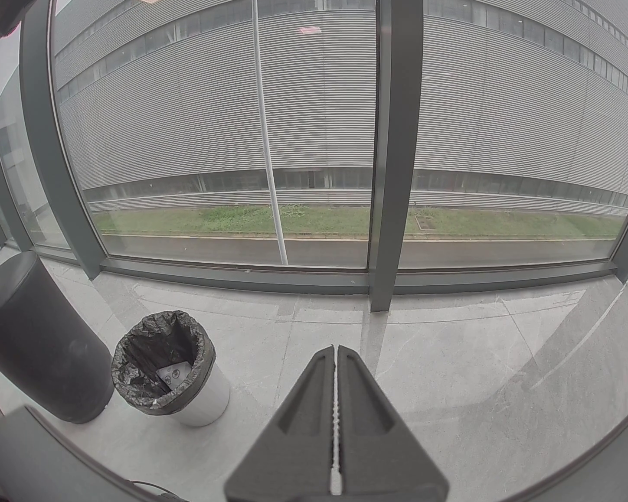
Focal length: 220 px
[request] Check whether the distance from the camera to the spot at pixel [385, 47] is below 80 cm. (yes/no)
[reply] yes
[request] I wonder if the spot at pixel [446, 353] is further away from the camera than the spot at pixel [372, 53]. (yes/no)
[reply] yes
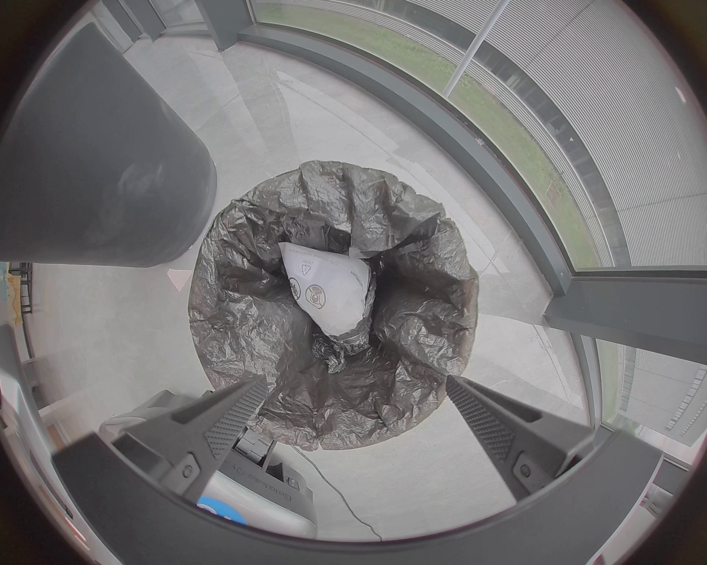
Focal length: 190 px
[request] Check whether the distance from the camera to the spot at pixel [477, 209] is below 16 cm. (yes/no)
[reply] no
[request] I wonder if the spot at pixel [345, 409] is further away from the camera than the spot at pixel [452, 213]. (yes/no)
[reply] no
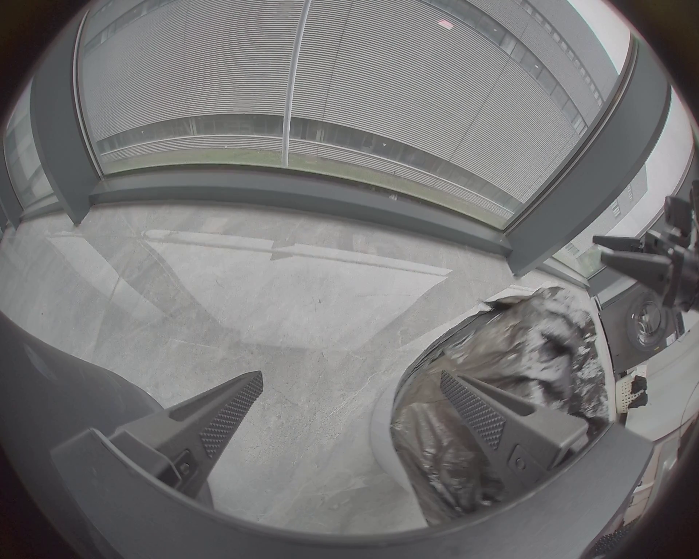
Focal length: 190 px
[request] Check whether the distance from the camera to the spot at pixel [372, 337] is below 20 cm. (yes/no)
[reply] no
[request] I wonder if the spot at pixel [189, 380] is further away from the camera than the spot at pixel [405, 123]. (yes/no)
[reply] no
